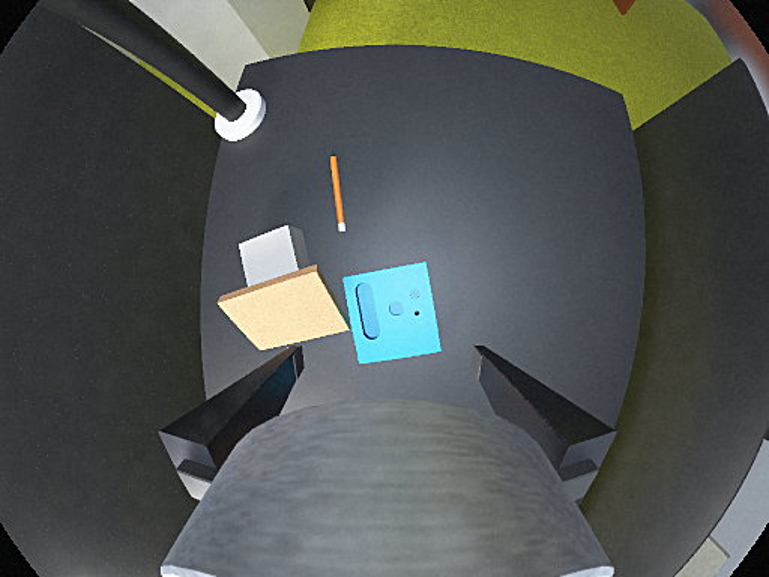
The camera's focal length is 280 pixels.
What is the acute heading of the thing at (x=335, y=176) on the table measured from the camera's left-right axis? Around 81 degrees.
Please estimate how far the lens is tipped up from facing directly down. Around 6 degrees.
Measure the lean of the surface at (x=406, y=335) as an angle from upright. Around 90 degrees.
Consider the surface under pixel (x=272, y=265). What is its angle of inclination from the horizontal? Around 0 degrees.
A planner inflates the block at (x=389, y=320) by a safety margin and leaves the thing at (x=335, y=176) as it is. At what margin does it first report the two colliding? Around 5.7 centimeters.
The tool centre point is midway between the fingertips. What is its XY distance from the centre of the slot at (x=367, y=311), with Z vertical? Around 3.9 centimeters.
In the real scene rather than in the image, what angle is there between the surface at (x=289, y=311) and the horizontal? Around 41 degrees.
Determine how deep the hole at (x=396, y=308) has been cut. Around 0.6 centimeters.
